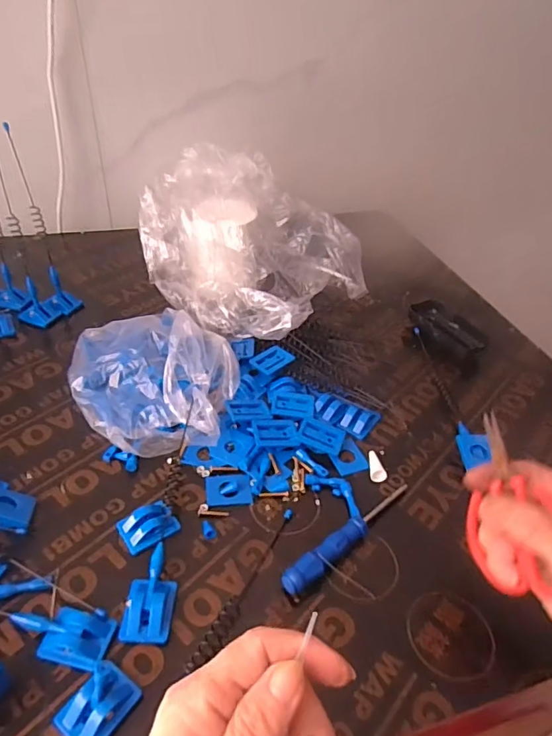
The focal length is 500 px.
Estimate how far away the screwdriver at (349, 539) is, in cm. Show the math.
Edge pixels: (284, 591), (406, 484)
Real size across the line of sight ≈ 13.5 cm
Size in the image = √((406 - 284)² + (591 - 484)²) = 162 px
Depth = focal length · real size / size in the image = 500 · 13.5 / 162 = 41.7 cm
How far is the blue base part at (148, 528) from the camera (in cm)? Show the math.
Edge pixels: (122, 541), (172, 511)
Real size across the line of sight ≈ 4.9 cm
Size in the image = √((172 - 122)² + (541 - 511)²) = 58 px
Depth = focal length · real size / size in the image = 500 · 4.9 / 58 = 42.2 cm
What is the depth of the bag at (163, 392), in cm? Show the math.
Edge pixels: (67, 380), (239, 380)
Real size across the line of sight ≈ 18.3 cm
Size in the image = 239 - 67 = 172 px
Depth = focal length · real size / size in the image = 500 · 18.3 / 172 = 53.2 cm
